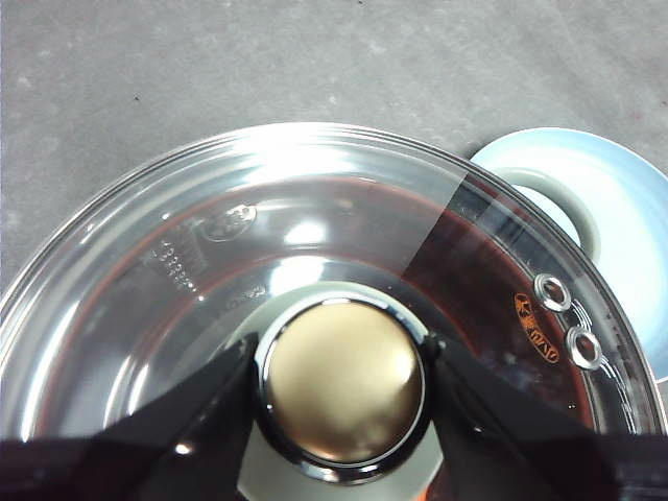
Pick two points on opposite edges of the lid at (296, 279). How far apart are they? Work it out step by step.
Actual span: about 22.6 cm
Edges: (15, 283), (598, 276)
Span in the image = sqrt((598 - 15)^2 + (283 - 276)^2) = 583 px
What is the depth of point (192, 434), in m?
0.082
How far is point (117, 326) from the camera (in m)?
0.198
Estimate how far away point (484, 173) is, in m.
0.211
